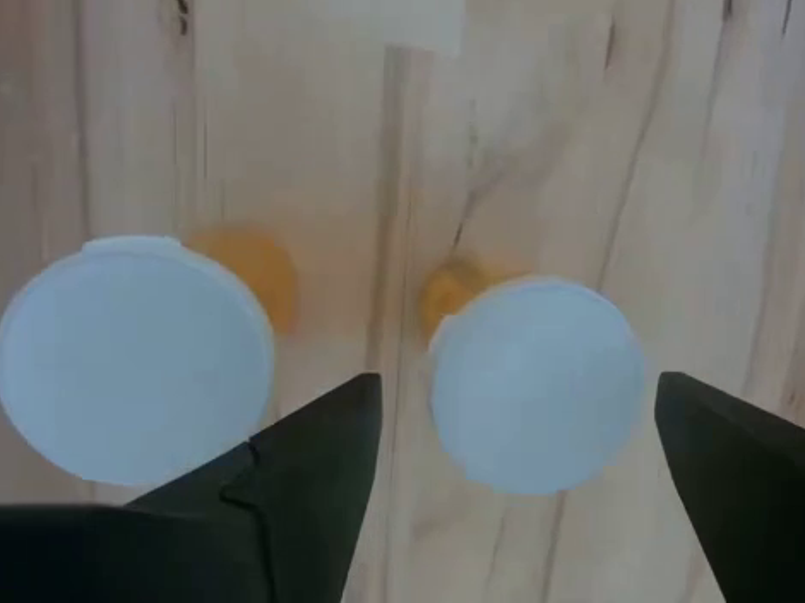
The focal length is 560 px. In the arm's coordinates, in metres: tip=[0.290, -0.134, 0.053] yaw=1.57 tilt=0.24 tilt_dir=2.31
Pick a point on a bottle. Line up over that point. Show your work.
Bottle: pixel (536, 406)
Spot straight below the gripper: (522, 391)
Gap right in the picture ≈ 0.003 m
Gap up in the picture ≈ -0.002 m
Picture right, in the arm's axes = (cos(yaw), sin(yaw)) = (cos(1.57), sin(1.57)) = (0.001, 1.000)
Picture up, in the arm's axes = (-sin(yaw), cos(yaw)) = (-1.000, 0.001)
Move = gap right × picture right + gap up × picture up = 0.003 × (0.001, 1.000) + (-0.002) × (-1.000, 0.001) = (0.002, 0.003) m
New position = tip + move = (0.290, -0.134) + (0.002, 0.003) = (0.292, -0.131) m
Length of the move = √(0.002² + 0.003²) = 0.004 m
Lined up to begin with (within 0.02 m)? 0.004 < 0.02, so yes
